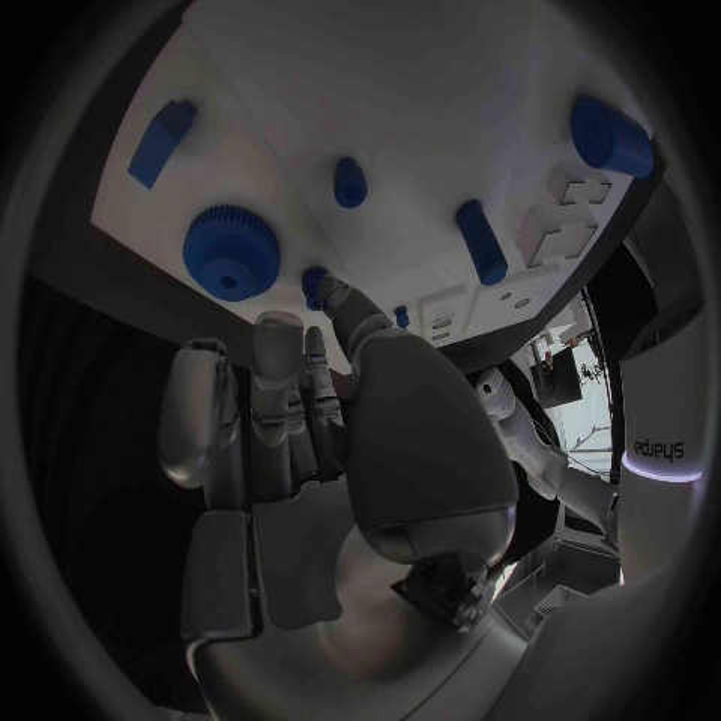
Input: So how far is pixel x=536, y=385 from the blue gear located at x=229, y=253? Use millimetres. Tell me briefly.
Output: I'd say 2002 mm.
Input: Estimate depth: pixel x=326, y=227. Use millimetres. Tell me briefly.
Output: That's 96 mm.
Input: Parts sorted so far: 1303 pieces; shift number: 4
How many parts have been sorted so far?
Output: So far, 1303 pieces have been sorted.
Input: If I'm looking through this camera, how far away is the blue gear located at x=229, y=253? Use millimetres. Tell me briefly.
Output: I'd say 90 mm.
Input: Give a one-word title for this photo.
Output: Robotics
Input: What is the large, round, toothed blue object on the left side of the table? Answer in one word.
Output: Gear
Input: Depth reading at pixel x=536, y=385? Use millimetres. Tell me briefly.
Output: I'd estimate 1282 mm.
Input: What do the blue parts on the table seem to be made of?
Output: Blue plastic
